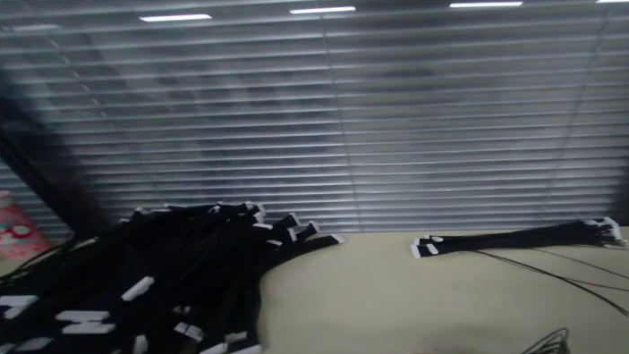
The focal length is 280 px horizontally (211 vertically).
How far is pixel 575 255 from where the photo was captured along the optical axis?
31.8 cm

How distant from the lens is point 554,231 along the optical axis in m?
0.39

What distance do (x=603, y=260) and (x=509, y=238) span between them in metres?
0.14

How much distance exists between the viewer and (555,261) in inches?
12.21

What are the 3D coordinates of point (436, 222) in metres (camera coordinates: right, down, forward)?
(0.229, 0.109, 0.497)

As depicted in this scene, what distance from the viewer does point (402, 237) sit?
1.542ft

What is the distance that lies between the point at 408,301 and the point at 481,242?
214mm

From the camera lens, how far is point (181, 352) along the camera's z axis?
27.3 cm

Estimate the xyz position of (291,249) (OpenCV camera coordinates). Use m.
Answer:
(-0.039, 0.159, 0.475)

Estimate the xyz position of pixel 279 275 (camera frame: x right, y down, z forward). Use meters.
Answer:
(-0.051, 0.186, 0.404)

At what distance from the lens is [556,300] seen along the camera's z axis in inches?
9.21

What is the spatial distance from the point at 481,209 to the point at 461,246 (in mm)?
126

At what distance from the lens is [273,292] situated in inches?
14.09

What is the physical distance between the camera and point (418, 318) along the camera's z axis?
25.4 centimetres

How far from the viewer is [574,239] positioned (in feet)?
1.18
